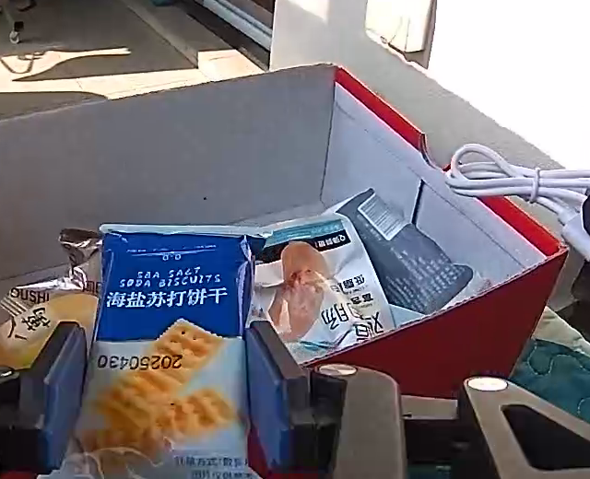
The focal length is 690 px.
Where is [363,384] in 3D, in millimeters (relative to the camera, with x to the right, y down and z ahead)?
(11, 22, 101)

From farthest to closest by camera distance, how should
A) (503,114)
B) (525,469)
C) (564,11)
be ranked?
(503,114), (564,11), (525,469)

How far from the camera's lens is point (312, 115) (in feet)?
1.502

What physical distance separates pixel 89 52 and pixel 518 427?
1.719 meters

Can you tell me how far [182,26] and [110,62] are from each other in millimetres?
242

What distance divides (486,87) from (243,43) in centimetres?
87.5

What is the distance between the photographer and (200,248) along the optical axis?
0.587ft

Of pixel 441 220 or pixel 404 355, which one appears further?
pixel 441 220

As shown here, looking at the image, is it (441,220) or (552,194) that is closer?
(552,194)

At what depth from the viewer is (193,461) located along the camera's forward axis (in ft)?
0.428

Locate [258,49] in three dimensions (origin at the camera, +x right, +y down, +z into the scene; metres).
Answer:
(-0.078, -0.439, 1.558)

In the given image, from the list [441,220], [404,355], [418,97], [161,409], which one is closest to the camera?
[161,409]

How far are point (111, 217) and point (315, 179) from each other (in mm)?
152

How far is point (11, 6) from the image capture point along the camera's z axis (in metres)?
1.751

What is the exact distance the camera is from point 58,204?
0.394 meters

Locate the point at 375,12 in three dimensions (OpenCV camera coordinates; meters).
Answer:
(0.126, -0.328, 0.973)

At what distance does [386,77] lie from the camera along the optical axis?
1049 millimetres

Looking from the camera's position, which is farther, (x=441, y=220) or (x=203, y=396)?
(x=441, y=220)

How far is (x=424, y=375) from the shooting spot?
0.302m

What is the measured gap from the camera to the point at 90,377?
146 mm

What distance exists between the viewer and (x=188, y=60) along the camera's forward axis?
65.04 inches

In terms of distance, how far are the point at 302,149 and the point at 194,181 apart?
82 millimetres

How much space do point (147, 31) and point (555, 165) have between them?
1.289 metres
